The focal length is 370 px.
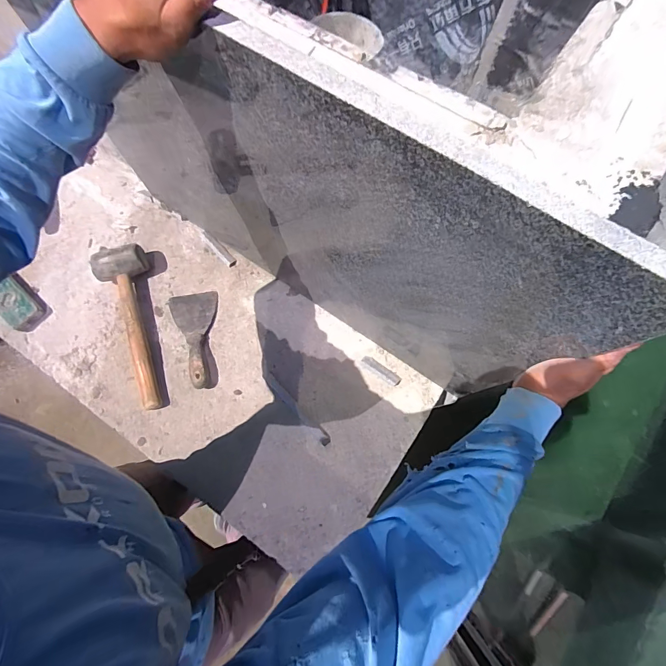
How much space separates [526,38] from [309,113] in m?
1.557

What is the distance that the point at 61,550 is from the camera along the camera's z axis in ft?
0.753

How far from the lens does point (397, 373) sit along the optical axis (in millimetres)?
723

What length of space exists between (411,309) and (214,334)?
430 mm

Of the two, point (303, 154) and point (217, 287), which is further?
point (217, 287)

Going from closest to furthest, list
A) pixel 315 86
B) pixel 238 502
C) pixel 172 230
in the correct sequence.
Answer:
pixel 315 86, pixel 238 502, pixel 172 230

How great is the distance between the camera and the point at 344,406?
0.709 metres

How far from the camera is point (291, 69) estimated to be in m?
0.269

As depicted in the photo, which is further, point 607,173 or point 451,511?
point 607,173

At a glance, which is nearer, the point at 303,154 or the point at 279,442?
the point at 303,154

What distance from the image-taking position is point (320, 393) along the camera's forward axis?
0.712 metres

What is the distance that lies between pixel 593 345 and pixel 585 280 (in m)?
0.087

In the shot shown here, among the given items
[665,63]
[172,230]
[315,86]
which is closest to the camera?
[315,86]

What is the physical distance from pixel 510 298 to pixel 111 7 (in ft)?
1.301

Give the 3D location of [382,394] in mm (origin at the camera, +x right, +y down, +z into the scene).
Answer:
(96, 120, 714)

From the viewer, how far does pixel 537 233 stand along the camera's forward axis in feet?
0.844

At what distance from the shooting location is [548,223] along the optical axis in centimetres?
24.5

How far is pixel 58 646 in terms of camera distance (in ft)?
0.574

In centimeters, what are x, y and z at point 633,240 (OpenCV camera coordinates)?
(19.0, -5.8, 23.3)

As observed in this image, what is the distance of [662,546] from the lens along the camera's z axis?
0.651 metres

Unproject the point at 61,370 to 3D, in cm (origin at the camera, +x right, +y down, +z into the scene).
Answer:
(-54.6, 7.6, 73.9)

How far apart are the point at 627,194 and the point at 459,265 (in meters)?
0.191

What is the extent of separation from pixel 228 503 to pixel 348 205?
0.555 metres
